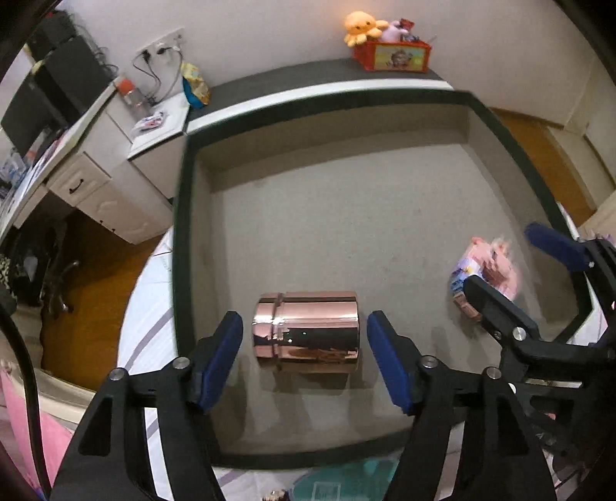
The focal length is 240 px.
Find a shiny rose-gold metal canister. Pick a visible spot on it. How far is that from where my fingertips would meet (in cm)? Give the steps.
Where the fingertips would meet: pixel (302, 315), depth ≈ 13.1 cm
Shiny rose-gold metal canister: pixel (306, 332), depth ≈ 10.4 cm
Ahead = object depth − fingertip depth = 10.4 − 13.1 = -2.7 cm
Right of the fingertips ≈ 0.2 cm
Down from the fingertips ≈ 0.1 cm
Distance = √(ahead² + right² + down²) = √((-2.7)² + 0.2² + 0.1²) = 2.7 cm
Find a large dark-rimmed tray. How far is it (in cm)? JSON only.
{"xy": [179, 216], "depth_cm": 14.0}
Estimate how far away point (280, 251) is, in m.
0.17
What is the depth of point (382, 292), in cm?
15.0
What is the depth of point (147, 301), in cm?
17.3
